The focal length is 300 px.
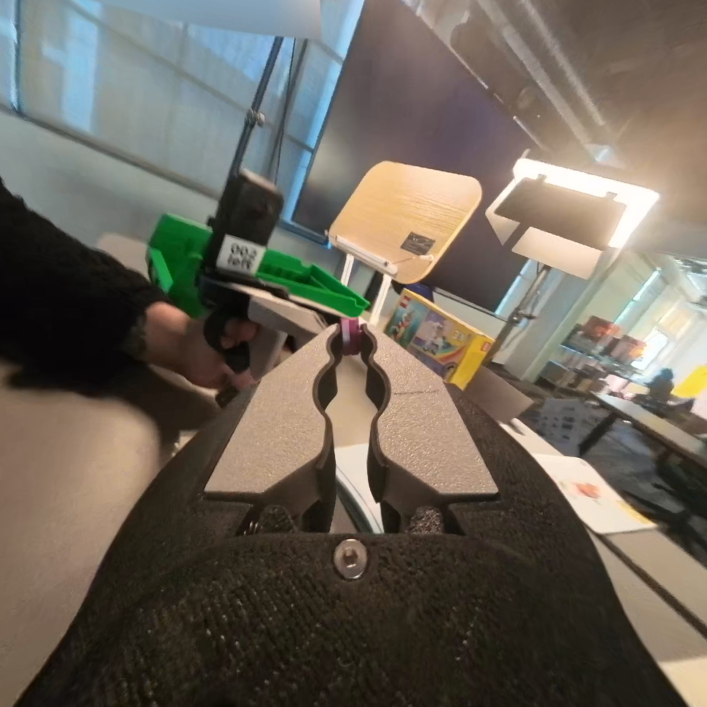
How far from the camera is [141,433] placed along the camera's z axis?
223 millimetres

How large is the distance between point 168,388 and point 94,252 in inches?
5.84

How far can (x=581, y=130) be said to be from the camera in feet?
9.222

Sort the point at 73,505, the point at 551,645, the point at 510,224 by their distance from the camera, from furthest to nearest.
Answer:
1. the point at 510,224
2. the point at 73,505
3. the point at 551,645

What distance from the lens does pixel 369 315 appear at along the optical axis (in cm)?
88.7

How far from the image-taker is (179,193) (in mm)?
2352

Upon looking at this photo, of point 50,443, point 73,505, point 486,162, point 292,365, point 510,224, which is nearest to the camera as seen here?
point 292,365

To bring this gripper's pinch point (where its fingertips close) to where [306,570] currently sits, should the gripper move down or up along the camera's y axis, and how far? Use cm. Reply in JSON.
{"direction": "down", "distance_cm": 4.9}

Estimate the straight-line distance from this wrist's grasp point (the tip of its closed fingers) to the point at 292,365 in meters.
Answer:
0.056

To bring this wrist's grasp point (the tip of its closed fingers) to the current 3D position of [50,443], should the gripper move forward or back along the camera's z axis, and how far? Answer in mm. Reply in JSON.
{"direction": "forward", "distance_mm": 36}

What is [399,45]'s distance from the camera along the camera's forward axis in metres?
1.267

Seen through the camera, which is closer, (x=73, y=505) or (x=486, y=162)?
(x=73, y=505)

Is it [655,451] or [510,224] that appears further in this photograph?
[655,451]

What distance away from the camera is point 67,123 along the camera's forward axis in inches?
78.83

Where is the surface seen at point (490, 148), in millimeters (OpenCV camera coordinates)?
(757, -1131, 1637)

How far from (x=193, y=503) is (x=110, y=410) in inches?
8.95

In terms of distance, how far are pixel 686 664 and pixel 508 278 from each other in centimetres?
228.4

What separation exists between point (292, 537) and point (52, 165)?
3.125m

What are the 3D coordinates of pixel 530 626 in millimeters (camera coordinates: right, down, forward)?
(26, 39, 43)

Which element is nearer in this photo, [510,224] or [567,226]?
[567,226]

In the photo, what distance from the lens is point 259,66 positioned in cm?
222.7

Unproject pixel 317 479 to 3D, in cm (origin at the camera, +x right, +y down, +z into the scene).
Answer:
(-0.9, 3.0, 7.1)

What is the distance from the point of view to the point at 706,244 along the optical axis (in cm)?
359.3

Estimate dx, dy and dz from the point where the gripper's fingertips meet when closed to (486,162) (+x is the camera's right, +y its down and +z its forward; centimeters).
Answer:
(75.0, -106.2, 152.1)

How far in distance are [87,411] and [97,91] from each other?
2.944 meters

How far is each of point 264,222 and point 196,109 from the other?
2812mm

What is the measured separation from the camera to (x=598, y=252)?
2.115ft
